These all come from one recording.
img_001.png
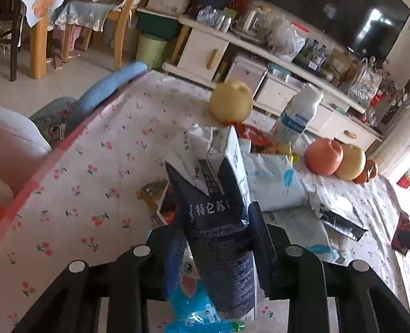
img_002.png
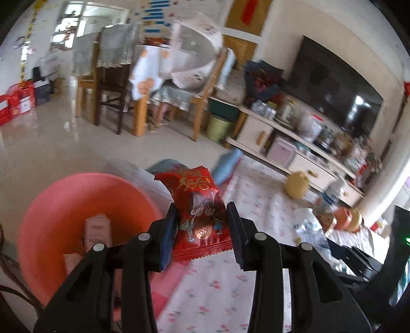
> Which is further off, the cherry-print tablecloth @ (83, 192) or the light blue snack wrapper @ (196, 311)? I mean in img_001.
the cherry-print tablecloth
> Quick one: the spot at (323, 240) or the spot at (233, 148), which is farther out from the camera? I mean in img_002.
the spot at (233, 148)
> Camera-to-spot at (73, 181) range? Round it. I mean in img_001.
21 centimetres
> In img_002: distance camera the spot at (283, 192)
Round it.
41 centimetres
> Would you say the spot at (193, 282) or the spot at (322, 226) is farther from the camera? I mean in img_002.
the spot at (322, 226)
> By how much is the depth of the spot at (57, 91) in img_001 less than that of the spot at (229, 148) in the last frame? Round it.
56 centimetres
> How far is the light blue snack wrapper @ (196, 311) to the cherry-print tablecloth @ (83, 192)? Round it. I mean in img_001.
16 centimetres
